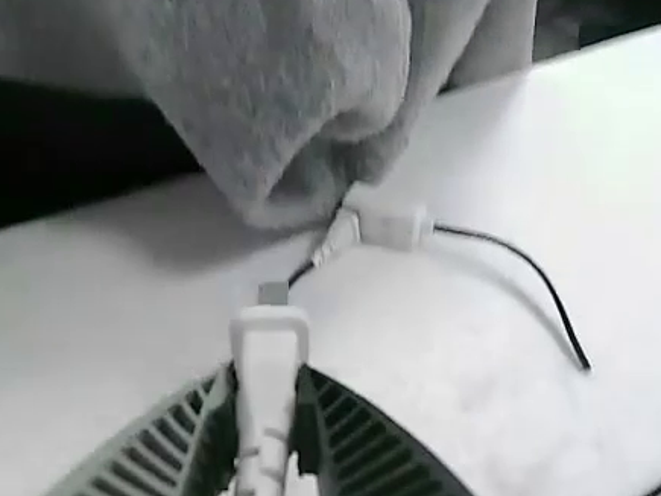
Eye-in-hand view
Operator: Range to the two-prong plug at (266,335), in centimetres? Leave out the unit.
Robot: 13.1
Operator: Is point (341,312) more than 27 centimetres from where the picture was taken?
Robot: yes
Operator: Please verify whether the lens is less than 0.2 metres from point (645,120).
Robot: no
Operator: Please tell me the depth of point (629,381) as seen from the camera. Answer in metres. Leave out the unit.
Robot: 0.331
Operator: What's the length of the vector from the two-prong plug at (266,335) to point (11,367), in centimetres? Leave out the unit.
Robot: 26.5
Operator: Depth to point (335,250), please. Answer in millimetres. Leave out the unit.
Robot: 378
